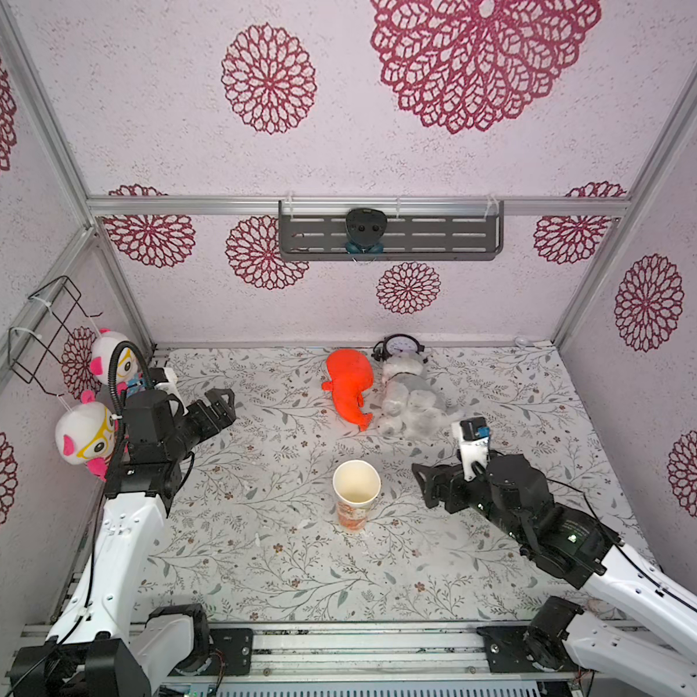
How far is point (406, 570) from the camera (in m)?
0.848
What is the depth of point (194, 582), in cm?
83.4
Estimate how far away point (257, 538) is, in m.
0.886
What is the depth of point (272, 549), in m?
0.874
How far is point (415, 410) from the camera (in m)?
0.966
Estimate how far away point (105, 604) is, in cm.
43.0
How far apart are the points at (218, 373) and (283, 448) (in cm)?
31.2
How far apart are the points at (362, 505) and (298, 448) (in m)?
0.301
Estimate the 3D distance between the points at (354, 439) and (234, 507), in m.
0.315
